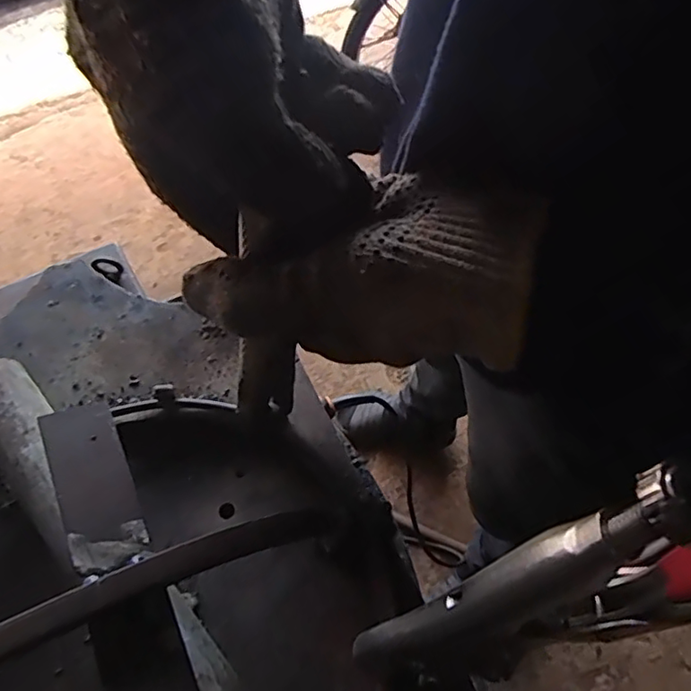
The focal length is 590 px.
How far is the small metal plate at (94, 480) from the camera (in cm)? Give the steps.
Edge pixels: (73, 407), (117, 569)
Physical size: about 6.2 cm
Size in the image = sqrt((117 - 73)^2 + (569 - 407)^2) = 168 px
Distance from the camera = focal length * physical size / size in the image = 590 * 6.2 / 168 = 21.8 cm
